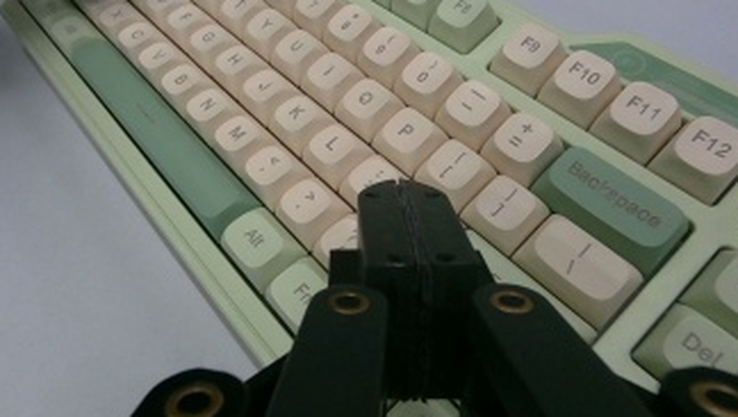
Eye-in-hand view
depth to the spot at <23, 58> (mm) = 247
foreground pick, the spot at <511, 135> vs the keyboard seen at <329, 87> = spot at <511, 135>
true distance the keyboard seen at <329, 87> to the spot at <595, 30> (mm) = 117
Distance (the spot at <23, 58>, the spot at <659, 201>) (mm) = 290
